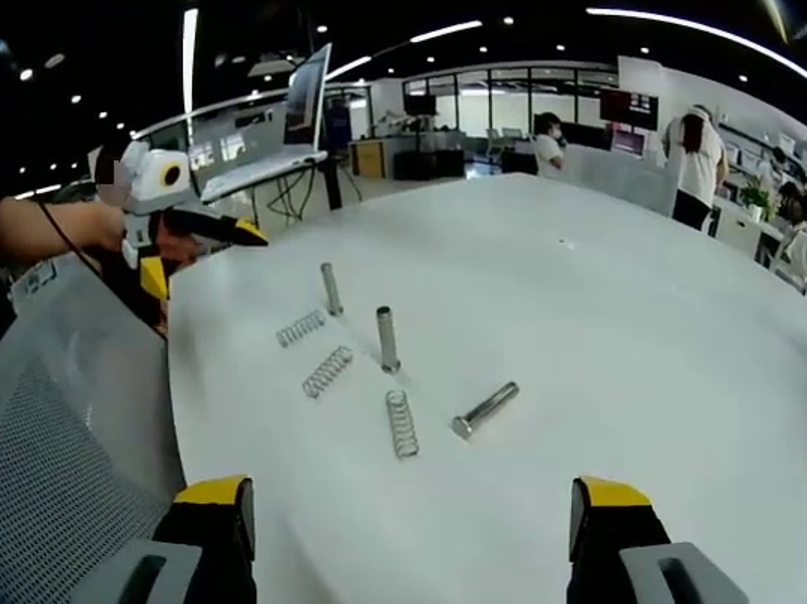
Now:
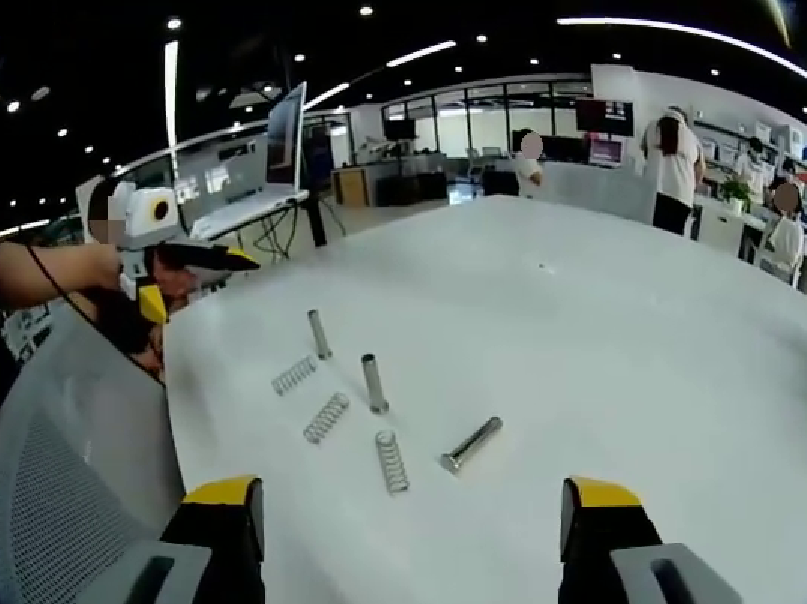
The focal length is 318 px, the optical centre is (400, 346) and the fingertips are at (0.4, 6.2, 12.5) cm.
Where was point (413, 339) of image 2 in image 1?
[428, 299]
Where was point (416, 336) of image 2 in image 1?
[431, 296]
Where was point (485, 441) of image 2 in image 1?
[500, 406]
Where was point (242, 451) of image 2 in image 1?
[235, 413]
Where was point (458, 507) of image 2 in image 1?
[468, 476]
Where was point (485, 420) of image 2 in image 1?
[500, 385]
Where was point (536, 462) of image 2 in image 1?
[549, 434]
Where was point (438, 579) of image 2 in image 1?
[445, 556]
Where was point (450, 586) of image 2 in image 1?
[457, 565]
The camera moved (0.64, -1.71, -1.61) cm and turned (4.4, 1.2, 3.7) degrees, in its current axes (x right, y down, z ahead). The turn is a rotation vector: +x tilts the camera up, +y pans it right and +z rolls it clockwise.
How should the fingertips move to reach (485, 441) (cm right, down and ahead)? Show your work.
Match in image 1: (500, 406)
Lens distortion: too large to triangulate
Estimated depth ≈ 23.9 cm
Right of the camera ≈ 6.7 cm
Down from the camera ≈ 7.5 cm
From the fingertips = (right, down, depth) - fingertips = (6.7, 7.5, 23.9) - (0.4, 6.2, 12.5) = (6.3, 1.3, 11.4) cm
Between the fingers? no
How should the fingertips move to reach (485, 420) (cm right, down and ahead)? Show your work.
Match in image 1: (500, 385)
Lens distortion: too large to triangulate
Estimated depth ≈ 25.7 cm
Right of the camera ≈ 7.1 cm
Down from the camera ≈ 6.2 cm
From the fingertips = (right, down, depth) - fingertips = (7.1, 6.2, 25.7) - (0.4, 6.2, 12.5) = (6.7, 0.0, 13.2) cm
Between the fingers? no
